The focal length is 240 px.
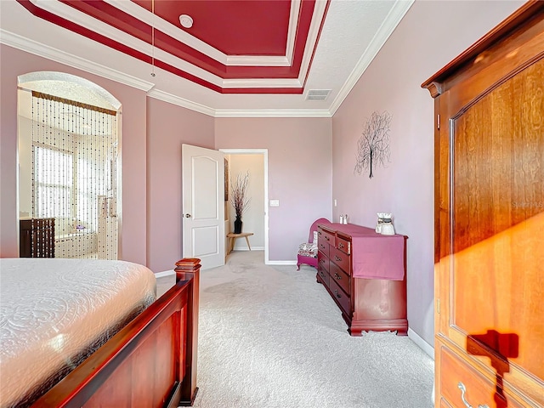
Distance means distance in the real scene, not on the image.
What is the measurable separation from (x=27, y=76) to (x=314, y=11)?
303 cm

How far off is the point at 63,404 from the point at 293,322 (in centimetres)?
208

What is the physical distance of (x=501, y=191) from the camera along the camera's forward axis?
27.4 inches

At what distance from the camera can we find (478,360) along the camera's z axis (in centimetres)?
74

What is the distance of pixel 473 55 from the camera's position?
75 centimetres

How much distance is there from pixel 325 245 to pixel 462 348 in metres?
2.33

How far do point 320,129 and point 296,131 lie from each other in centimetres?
46

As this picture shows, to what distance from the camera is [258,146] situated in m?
4.54

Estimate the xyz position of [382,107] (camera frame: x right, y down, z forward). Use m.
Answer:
(1.14, -0.99, 2.49)

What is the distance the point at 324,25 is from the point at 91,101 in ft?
11.7

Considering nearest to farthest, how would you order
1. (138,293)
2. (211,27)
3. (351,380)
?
1. (138,293)
2. (351,380)
3. (211,27)

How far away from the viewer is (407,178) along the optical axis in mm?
2049

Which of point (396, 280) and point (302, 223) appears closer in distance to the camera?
point (396, 280)

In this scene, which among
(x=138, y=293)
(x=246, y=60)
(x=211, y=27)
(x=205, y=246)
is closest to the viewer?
(x=138, y=293)

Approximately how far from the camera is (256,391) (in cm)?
148

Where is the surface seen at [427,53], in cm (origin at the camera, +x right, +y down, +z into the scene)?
(116, -113, 180)

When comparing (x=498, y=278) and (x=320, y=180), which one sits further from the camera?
(x=320, y=180)

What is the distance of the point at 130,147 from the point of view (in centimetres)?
335

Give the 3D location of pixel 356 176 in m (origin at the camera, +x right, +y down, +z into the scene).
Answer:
(1.14, -0.37, 3.27)

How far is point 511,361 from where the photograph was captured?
2.13 ft

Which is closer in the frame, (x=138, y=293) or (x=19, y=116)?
(x=138, y=293)

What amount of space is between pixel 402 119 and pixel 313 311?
2.05 meters

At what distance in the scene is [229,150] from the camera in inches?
181
